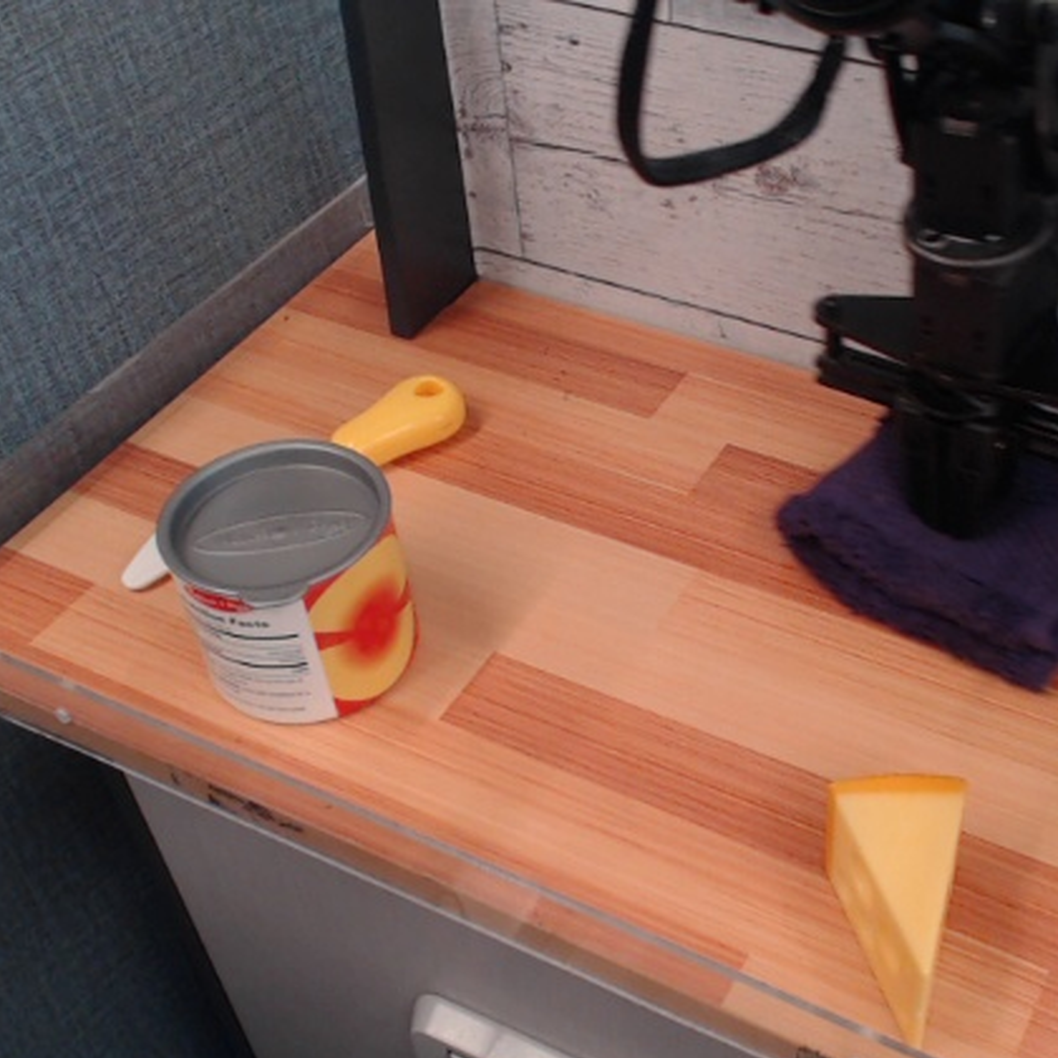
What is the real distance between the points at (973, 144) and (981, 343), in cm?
6.1
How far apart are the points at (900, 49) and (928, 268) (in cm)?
8.7
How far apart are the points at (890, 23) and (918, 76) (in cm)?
11.2
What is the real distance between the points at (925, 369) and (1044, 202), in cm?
5.8
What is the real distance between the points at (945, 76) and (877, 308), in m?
0.109
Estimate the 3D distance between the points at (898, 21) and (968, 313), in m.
0.136
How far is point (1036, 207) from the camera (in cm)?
41.7
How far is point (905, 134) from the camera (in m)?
0.409
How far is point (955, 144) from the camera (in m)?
0.393
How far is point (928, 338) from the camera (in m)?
0.441
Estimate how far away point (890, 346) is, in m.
0.455
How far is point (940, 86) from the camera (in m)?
0.401
